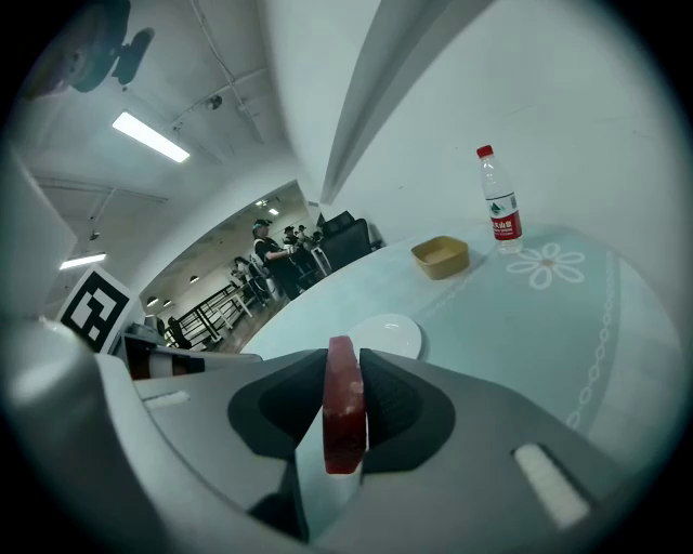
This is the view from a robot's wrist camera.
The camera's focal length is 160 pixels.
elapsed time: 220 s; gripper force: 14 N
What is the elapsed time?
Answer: The elapsed time is 220 s.
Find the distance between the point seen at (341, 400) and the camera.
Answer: 0.08 metres.
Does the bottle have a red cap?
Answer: Yes, it does.
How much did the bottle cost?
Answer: Can't tell from the photo.
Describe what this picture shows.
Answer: A gripper holds a reddish object over a table with a pale blue flowered cloth, a white plate, a yellowish bowl and a bottle, with people and equipment in the room behind.
